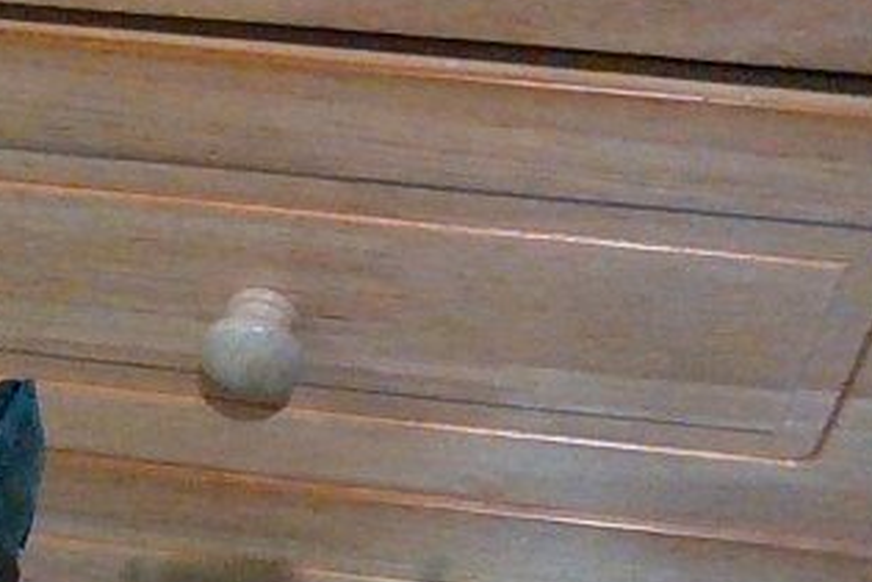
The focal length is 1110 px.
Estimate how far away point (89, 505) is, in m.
0.34
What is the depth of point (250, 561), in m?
0.35
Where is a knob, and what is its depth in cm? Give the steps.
Location: (247, 345)
Edges: (200, 351), (303, 351)
Size in pixels = 303 - 200 = 103 px
Actual size ≈ 2.7 cm
Distance from the camera = focal length × actual size / size in pixels = 1110 × 2.7 / 103 = 29.1 cm
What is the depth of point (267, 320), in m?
0.27
